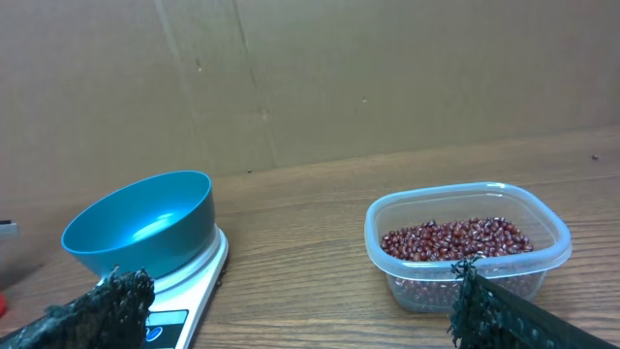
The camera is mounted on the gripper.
Ignoring the half of the frame that the blue bowl at (145, 208) is missing from, which half remains to look at, left or right?
Answer: Left.
If a printed copy of the photo were rotated by 180 degrees twice, where would the scale at (186, 287) be, left or right?
Answer: Left.
